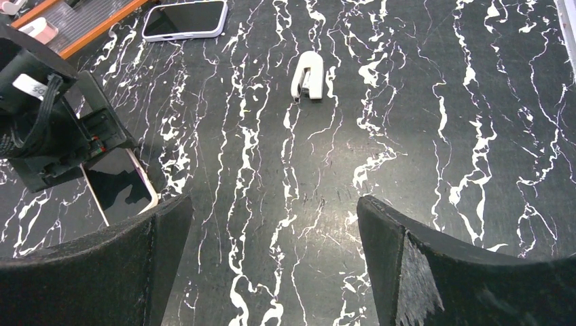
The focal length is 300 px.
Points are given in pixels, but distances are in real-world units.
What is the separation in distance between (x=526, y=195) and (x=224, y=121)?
1.247 feet

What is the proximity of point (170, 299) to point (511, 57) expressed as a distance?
522 millimetres

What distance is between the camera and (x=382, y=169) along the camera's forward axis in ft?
1.167

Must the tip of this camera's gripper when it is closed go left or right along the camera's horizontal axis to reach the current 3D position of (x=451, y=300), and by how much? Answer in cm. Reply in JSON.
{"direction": "right", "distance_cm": 4.5}

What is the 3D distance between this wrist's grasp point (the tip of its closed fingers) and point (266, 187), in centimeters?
23.1

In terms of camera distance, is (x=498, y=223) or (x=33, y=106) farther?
(x=498, y=223)

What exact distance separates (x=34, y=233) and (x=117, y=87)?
0.839ft

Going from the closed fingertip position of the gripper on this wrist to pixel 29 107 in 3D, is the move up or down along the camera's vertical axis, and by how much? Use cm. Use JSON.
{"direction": "up", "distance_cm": 7.0}

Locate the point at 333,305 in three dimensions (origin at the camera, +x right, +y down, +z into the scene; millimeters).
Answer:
(48, 150, 315)

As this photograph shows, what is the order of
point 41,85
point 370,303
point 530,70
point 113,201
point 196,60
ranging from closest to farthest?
point 41,85 → point 370,303 → point 530,70 → point 113,201 → point 196,60

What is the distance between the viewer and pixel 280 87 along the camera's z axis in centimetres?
42.9

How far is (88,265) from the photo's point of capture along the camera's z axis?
2.81 inches

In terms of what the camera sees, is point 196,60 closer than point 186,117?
No

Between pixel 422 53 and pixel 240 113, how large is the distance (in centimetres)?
26.6

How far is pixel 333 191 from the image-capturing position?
0.359m

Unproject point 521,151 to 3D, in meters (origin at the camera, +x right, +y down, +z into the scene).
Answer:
(0.264, -0.017, 0.330)

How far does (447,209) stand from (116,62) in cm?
57.2

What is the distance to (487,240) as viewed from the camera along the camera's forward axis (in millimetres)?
307

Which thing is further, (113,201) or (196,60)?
(196,60)

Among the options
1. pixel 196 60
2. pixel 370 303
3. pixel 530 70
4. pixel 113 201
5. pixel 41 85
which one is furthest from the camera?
pixel 196 60

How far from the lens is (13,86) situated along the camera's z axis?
24.2 centimetres

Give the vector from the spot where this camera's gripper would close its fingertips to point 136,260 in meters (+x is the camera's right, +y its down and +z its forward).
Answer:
(-0.041, 0.013, -0.055)

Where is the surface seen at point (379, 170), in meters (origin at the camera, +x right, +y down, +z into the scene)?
(0.110, 0.006, 0.356)

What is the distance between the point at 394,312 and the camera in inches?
3.95

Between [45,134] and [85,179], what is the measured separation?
15.6 cm

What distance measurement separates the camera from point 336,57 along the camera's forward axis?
1.400 feet

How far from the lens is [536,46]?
370 mm
